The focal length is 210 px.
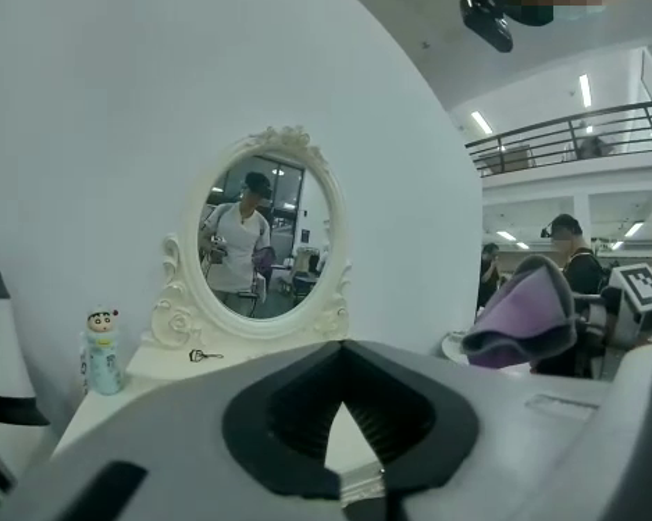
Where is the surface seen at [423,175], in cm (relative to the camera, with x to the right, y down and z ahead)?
(55.1, -47.6, 105.9)

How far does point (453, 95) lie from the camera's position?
10.632 ft

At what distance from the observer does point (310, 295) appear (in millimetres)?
771

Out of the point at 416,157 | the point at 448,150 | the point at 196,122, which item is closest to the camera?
the point at 196,122

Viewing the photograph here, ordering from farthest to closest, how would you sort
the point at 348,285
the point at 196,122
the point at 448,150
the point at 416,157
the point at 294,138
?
the point at 448,150
the point at 416,157
the point at 348,285
the point at 294,138
the point at 196,122

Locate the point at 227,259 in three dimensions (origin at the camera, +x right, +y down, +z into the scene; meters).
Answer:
(-0.303, -0.001, 0.614)

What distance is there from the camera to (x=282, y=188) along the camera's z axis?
2.278 ft

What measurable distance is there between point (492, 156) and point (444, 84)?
1971mm

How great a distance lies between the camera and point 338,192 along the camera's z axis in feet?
2.454

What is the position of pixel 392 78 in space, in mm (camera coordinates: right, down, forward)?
(379, -1042, 916)

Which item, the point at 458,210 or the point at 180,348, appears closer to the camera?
the point at 180,348

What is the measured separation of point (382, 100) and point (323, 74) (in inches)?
14.10

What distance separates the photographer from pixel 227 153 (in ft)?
1.811

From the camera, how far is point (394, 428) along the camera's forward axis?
74mm

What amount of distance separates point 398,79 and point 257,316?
1431mm

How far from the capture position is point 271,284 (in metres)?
0.698

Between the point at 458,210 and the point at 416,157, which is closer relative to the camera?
the point at 416,157

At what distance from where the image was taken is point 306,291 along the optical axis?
2.509 ft

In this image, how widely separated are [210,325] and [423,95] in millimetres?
1707

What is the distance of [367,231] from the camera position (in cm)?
85.1

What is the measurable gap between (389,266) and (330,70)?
3.056 ft

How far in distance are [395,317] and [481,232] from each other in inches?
51.33

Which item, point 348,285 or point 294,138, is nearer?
point 294,138
